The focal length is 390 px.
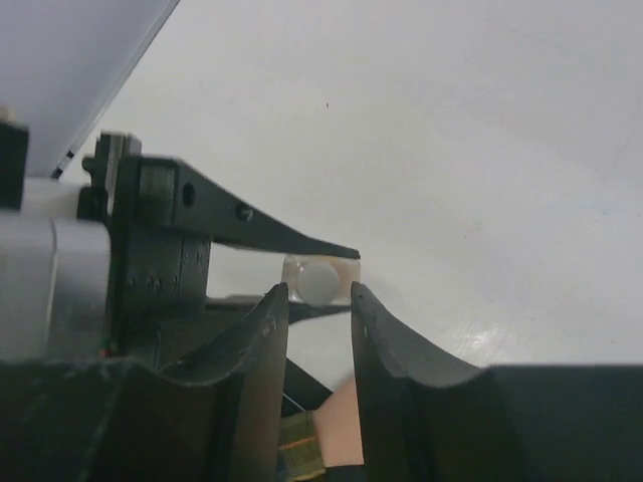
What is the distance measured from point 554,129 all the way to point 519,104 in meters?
0.04

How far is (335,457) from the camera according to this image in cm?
36.1

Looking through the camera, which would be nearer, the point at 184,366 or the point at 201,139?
the point at 184,366

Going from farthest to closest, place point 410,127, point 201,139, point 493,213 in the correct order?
point 201,139, point 410,127, point 493,213

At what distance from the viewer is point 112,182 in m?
0.12

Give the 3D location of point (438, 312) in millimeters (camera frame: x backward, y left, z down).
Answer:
(-401, -119, 68)

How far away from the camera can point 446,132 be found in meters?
0.43

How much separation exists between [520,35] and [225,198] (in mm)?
444

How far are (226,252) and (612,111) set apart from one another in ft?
1.45

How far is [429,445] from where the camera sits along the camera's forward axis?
51mm

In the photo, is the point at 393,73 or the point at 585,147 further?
the point at 393,73

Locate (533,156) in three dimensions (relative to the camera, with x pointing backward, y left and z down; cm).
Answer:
(-40.7, -22.1, -9.4)

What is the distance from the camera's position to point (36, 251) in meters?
0.06

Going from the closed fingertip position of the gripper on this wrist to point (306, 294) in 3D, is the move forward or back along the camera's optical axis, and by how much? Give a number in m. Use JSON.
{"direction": "forward", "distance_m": 0.028}

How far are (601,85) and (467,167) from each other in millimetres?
158

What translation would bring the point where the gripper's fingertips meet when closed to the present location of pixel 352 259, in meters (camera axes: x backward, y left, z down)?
(-0.052, -0.016, -0.011)

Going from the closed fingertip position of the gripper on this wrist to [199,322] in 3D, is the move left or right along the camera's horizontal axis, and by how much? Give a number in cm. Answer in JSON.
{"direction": "left", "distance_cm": 4.1}

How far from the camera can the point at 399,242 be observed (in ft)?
1.39

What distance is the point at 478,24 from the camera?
44.9cm

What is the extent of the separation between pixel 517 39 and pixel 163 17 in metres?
0.50

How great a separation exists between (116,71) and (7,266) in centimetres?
68.2

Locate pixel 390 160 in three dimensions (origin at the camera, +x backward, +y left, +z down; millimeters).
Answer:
(-443, -76, -97)

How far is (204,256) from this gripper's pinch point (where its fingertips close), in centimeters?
6.9

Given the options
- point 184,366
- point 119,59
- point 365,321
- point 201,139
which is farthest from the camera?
point 119,59

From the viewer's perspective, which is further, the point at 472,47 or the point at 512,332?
the point at 472,47

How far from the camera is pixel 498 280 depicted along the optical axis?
1.289 feet

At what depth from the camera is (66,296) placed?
6.7 centimetres
